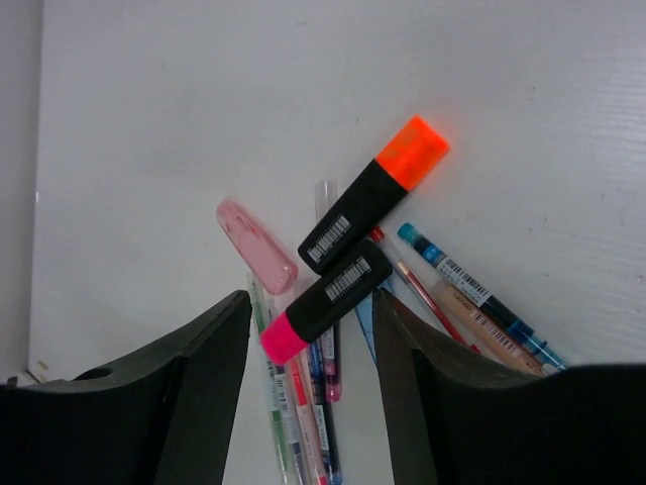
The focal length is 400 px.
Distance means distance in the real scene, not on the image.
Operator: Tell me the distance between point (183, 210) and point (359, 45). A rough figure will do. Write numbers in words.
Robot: twenty centimetres
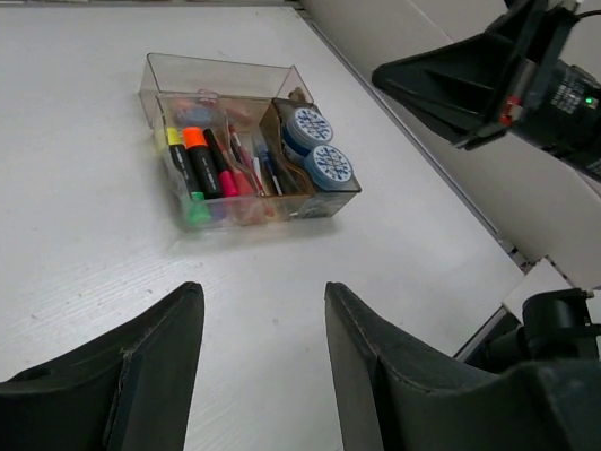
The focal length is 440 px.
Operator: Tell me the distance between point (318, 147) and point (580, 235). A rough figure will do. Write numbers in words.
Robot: forty-nine centimetres
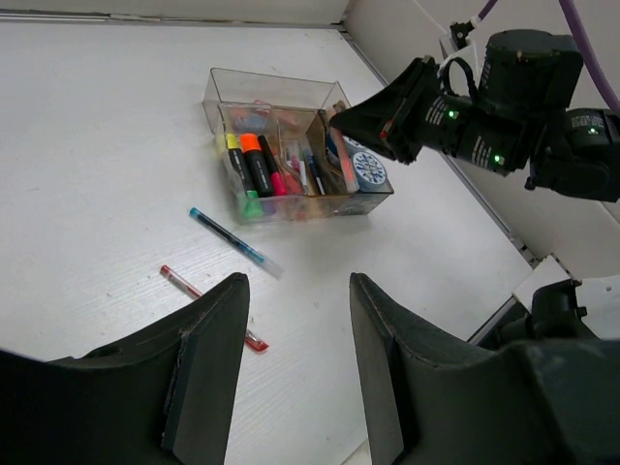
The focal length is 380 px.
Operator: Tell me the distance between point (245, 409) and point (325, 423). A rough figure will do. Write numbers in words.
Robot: nine centimetres
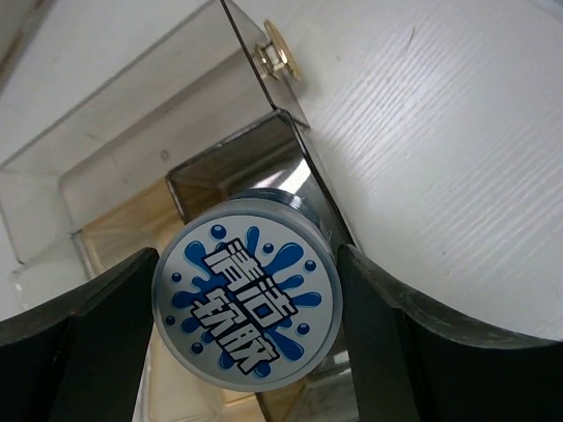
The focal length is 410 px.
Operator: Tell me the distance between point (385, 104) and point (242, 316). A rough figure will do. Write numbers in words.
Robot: eighteen centimetres
